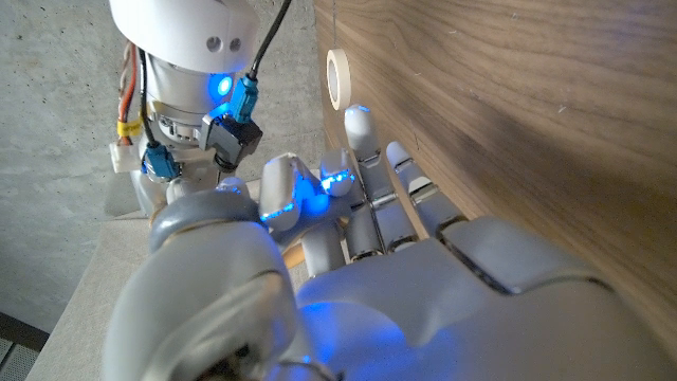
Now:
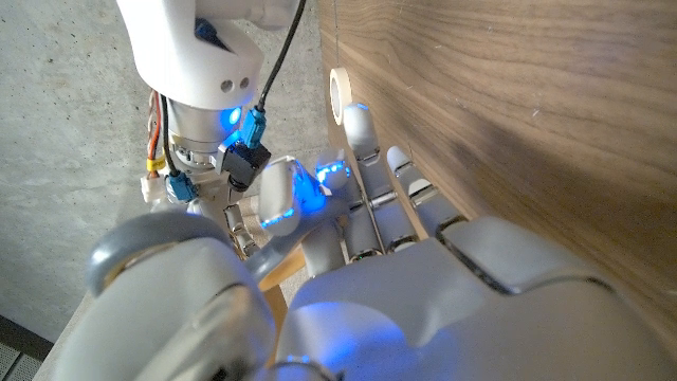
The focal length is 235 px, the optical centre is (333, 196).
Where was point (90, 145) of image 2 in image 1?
[70, 131]
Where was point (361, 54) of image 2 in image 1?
[362, 35]
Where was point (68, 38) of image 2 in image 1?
[37, 12]
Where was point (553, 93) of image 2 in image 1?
[584, 90]
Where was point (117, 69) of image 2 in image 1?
[95, 47]
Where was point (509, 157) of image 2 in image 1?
[528, 153]
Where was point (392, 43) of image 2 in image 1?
[399, 26]
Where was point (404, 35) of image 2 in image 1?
[413, 17]
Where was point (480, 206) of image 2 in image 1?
[492, 201]
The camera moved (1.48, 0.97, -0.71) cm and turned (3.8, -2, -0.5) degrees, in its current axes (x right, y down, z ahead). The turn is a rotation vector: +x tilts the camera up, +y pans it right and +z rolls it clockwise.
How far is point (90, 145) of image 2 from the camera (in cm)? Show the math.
In image 1: (70, 131)
Lens distortion: small
Without the rotation = (70, 131) rotated by (-3.8, 2, 0.5) degrees = (92, 147)
Parallax in x = 92 − 90 = 2 px, too small to triangulate
Estimated depth ≈ 74.4 cm
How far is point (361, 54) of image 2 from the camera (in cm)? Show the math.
In image 1: (362, 35)
Lens distortion: small, but non-square pixels can throw off triangulation
Estimated depth ≈ 39.9 cm
